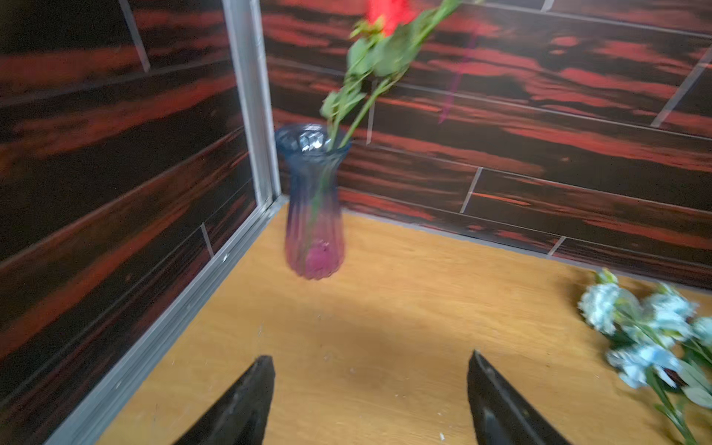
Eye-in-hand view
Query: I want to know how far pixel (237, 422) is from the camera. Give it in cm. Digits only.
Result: 6.8
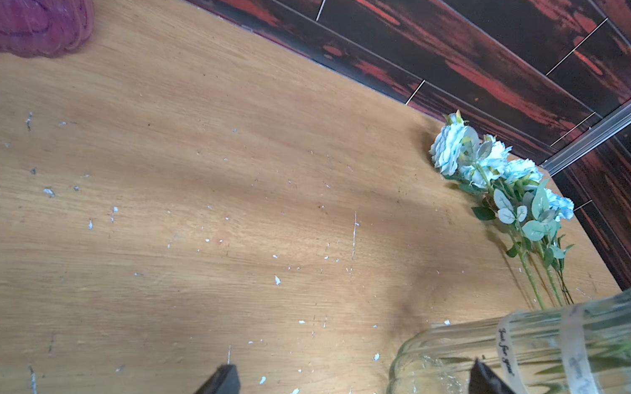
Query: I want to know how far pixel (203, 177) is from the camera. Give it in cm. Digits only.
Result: 26.9
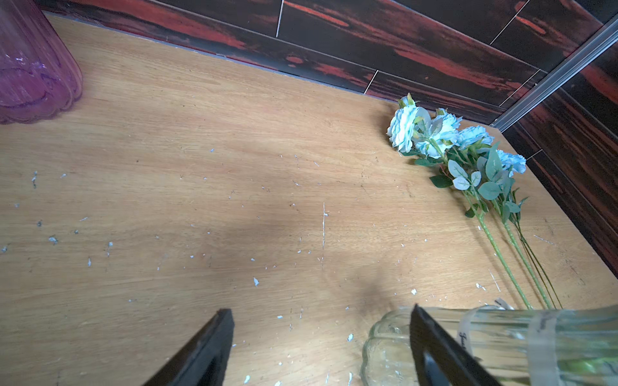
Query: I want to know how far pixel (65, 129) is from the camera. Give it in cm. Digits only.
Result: 22.2
